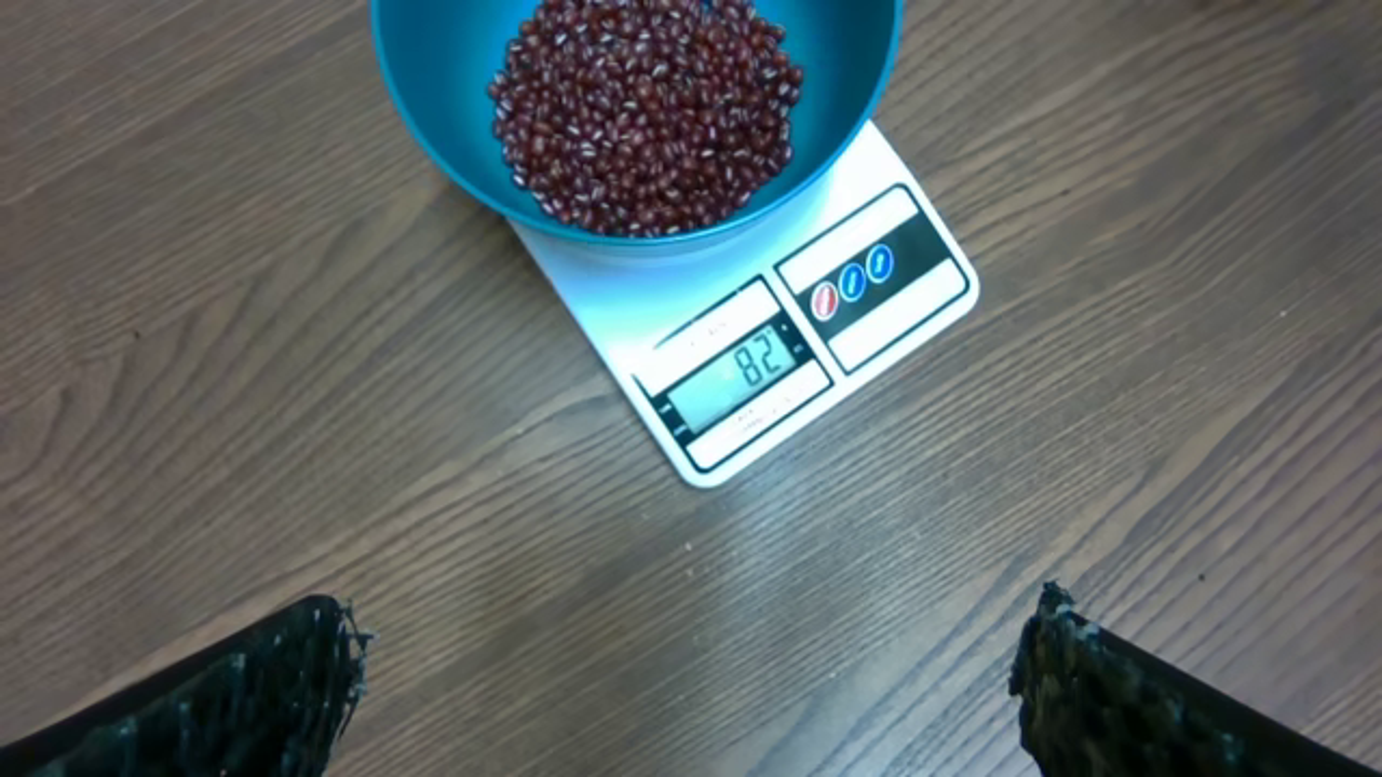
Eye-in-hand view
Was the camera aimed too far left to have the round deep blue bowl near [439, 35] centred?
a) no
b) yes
a
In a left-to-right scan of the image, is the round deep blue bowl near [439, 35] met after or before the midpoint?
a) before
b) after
a
